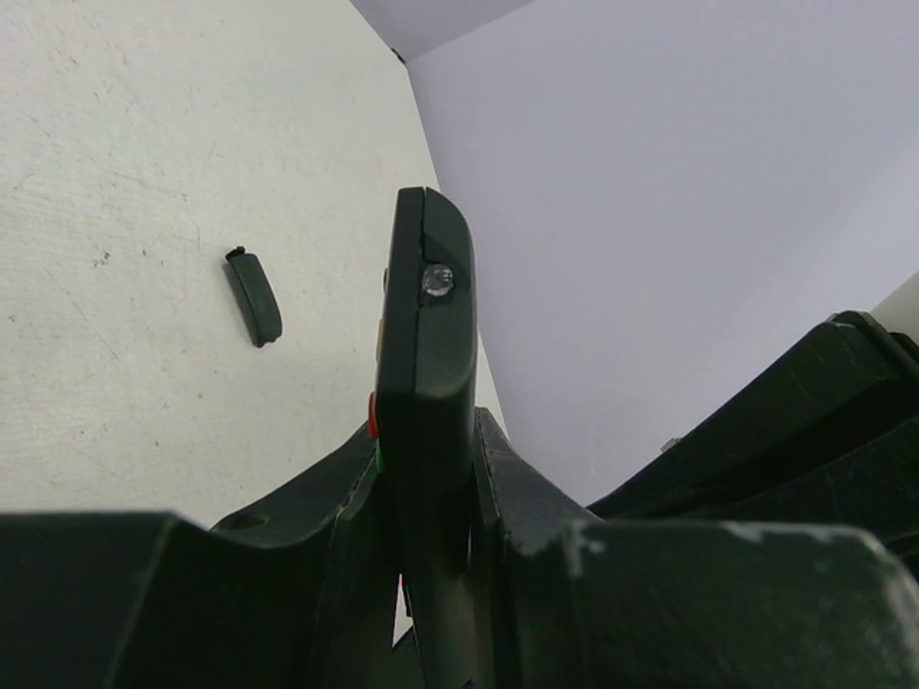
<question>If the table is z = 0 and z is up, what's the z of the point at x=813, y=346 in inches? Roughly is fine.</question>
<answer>It's 10 inches up.</answer>
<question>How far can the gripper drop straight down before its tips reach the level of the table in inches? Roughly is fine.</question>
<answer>The drop is 7 inches.</answer>
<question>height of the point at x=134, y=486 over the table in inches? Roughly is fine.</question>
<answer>It's 0 inches up.</answer>
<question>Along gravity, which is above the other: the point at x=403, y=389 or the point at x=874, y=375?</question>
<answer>The point at x=874, y=375 is higher.</answer>
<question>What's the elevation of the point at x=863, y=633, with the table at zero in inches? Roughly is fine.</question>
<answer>Its height is 9 inches.</answer>
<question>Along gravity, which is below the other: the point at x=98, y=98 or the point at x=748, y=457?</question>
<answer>It's the point at x=98, y=98.</answer>
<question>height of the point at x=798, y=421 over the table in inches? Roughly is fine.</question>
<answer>It's 10 inches up.</answer>
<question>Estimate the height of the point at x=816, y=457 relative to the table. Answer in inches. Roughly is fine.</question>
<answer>Its height is 10 inches.</answer>
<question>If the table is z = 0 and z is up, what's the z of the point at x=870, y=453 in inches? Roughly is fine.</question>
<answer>It's 11 inches up.</answer>
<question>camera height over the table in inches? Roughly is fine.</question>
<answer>It's 9 inches up.</answer>
